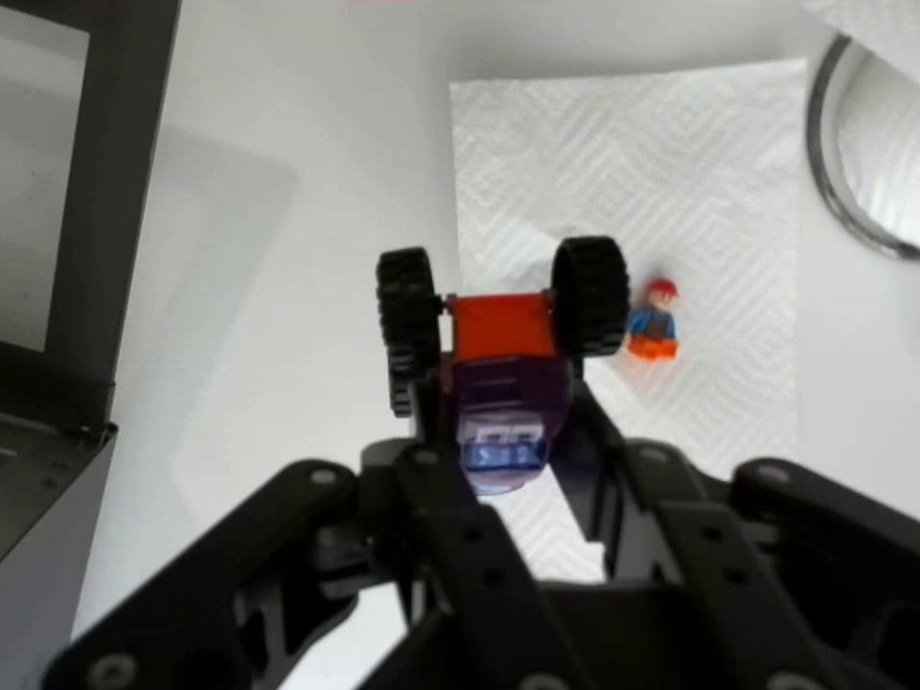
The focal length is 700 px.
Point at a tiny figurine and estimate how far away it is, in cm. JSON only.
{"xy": [652, 322], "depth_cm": 30.6}
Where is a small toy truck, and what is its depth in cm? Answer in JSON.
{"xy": [498, 381], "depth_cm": 14.9}
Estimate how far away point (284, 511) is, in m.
0.110
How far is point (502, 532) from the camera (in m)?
0.098
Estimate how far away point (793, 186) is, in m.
0.307
